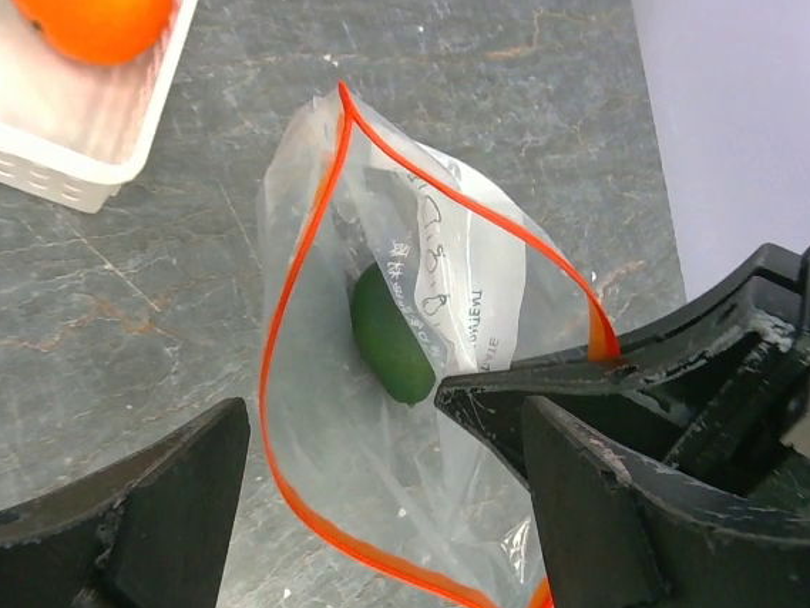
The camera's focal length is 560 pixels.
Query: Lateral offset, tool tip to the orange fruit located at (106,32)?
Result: Estimate: 136 millimetres to the left.
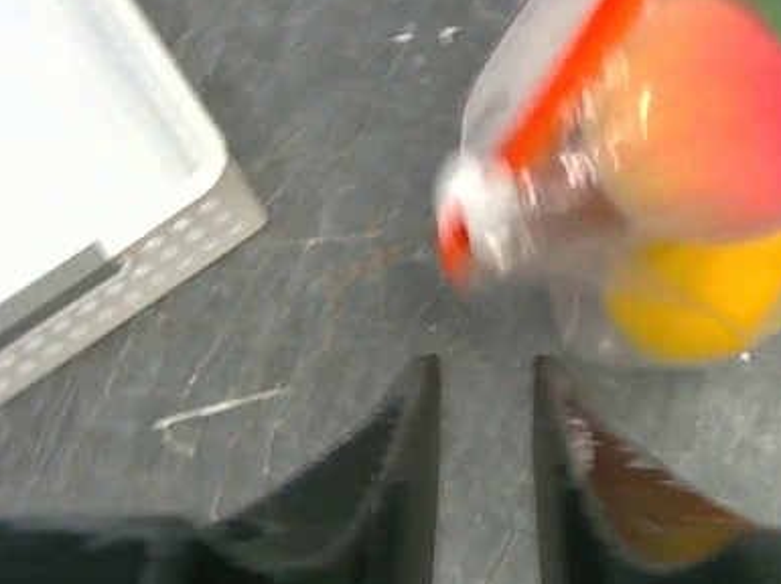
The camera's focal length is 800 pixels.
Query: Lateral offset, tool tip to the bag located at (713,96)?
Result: Estimate: 58 millimetres to the right.
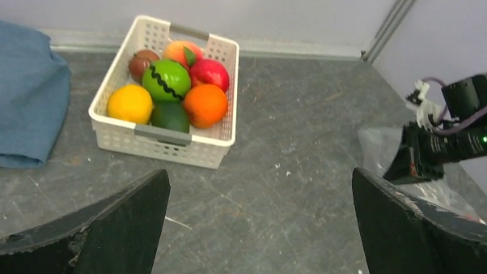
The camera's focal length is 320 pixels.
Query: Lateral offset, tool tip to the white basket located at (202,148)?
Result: Estimate: 90 millimetres to the left.
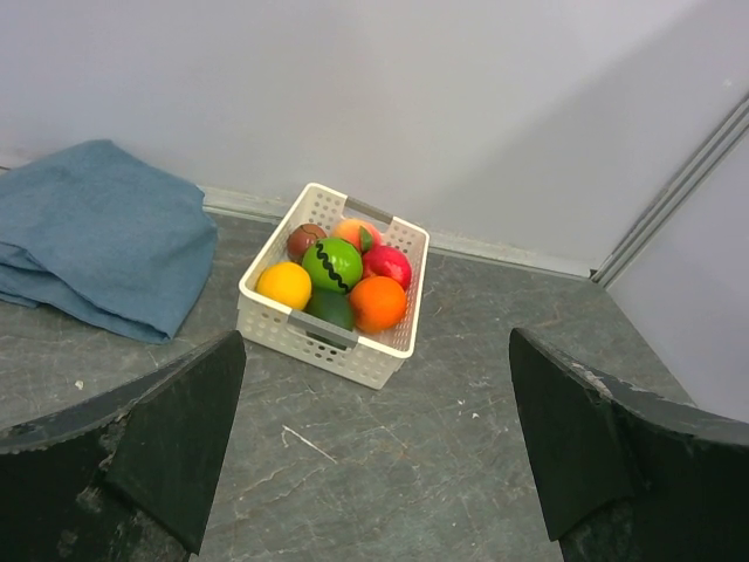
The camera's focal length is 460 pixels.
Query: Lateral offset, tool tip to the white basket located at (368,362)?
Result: Estimate: 12 millimetres to the left.
